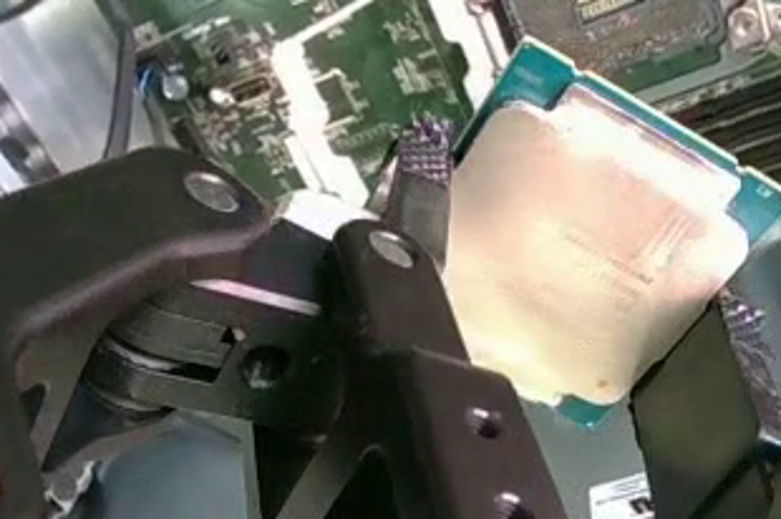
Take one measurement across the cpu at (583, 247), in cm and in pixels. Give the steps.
Real size: about 4.2 cm
Endpoints: (454, 168), (695, 316)
Size in the image = sqrt((695 - 454)^2 + (316 - 168)^2) = 283 px
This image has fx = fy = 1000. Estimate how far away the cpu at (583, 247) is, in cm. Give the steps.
Distance from the camera = focal length * real size / size in the image = 1000 * 4.2 / 283 = 14.8 cm
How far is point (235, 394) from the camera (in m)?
0.10
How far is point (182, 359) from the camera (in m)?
0.10
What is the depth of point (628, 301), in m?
0.15
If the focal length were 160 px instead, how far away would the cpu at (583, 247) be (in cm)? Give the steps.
Distance from the camera = focal length * real size / size in the image = 160 * 4.2 / 283 = 2.4 cm
